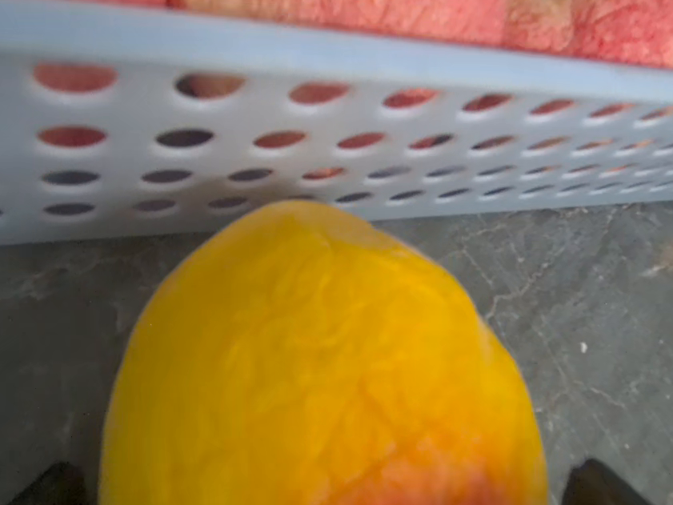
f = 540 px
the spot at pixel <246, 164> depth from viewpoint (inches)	3.4
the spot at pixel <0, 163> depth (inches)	2.8
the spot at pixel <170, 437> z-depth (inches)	2.5
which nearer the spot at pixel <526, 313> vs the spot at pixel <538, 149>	spot at pixel <538, 149>
